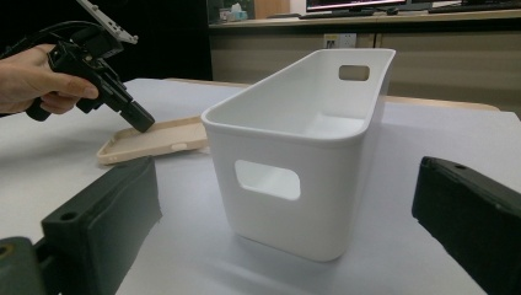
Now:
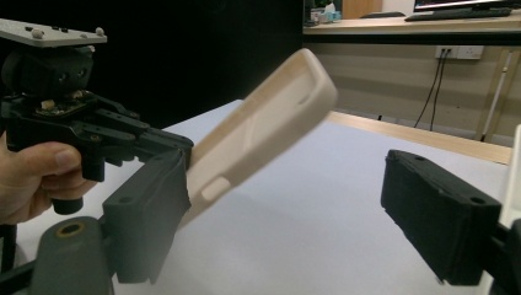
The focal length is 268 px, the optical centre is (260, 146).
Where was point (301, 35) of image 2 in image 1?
[206, 29]
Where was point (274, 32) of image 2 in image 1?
[181, 27]
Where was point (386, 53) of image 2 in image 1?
[285, 46]
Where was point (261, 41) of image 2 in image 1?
[168, 35]
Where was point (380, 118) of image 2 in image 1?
hidden
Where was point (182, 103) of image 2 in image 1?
hidden
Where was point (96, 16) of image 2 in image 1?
out of view
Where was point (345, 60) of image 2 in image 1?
[252, 54]
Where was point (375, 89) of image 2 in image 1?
hidden
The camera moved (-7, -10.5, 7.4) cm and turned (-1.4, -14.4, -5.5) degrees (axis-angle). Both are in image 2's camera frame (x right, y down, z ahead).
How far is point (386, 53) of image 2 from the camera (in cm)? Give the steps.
In image 1: (285, 46)
Lens distortion: small
Corrected for the turn = (285, 46) rotated by (1.4, 14.4, 5.5) degrees = (367, 38)
Parallax in x = 367 - 386 = -19 px
Pixels from centre = 367 - 260 = 107 px
Depth = (focal length × move right - pixels from centre × move ahead) / parallax = (268 × (-7) - 107 × 7.4) / (-19) = (-1876 - 791.8) / (-19) = -2667.8 / (-19) = 140.4 cm
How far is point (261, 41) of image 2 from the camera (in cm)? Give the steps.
In image 1: (168, 35)
Lens distortion: small
Corrected for the turn = (168, 35) rotated by (1.4, 14.4, 5.5) degrees = (249, 28)
Parallax in y = 28 - 41 = -13 px
Pixels from centre = 28 - 146 = -118 px
Depth = (focal length × move down - pixels from centre × move ahead) / parallax = (268 × (-10.5) - (-118) × 7.4) / (-13) = (-2814 - (-873.2)) / (-13) = -1940.8 / (-13) = 149.3 cm
